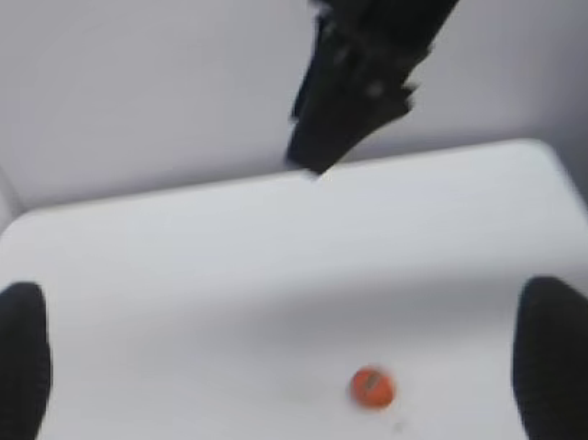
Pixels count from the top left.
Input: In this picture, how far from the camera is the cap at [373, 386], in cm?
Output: about 49cm
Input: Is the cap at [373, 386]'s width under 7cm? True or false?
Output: true
